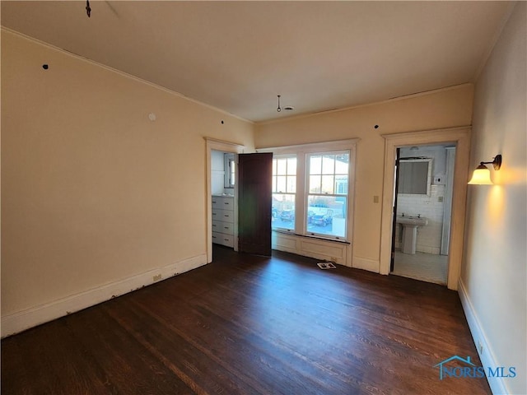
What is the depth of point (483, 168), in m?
1.837
